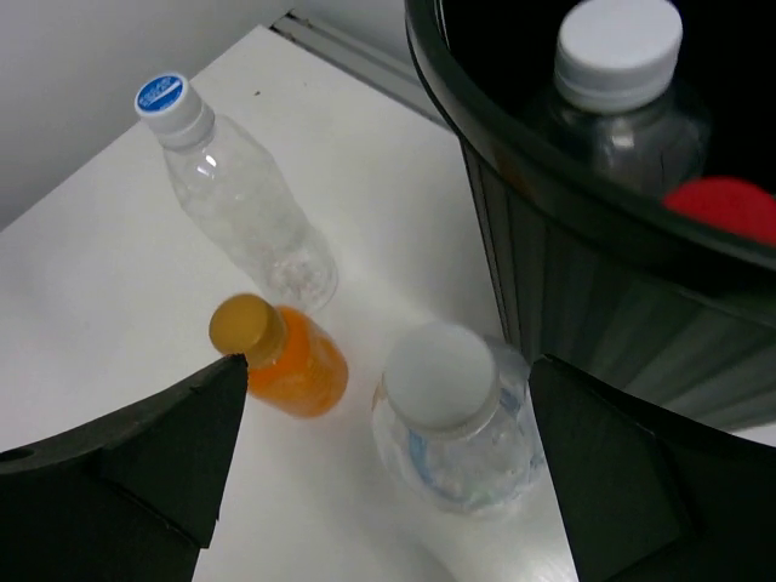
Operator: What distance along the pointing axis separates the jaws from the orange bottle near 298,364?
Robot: 8.4 centimetres
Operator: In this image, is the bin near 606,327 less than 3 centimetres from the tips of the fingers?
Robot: No
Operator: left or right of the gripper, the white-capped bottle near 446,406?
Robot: Right
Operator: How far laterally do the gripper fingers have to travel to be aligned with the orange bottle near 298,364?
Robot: 5.8 centimetres to the left
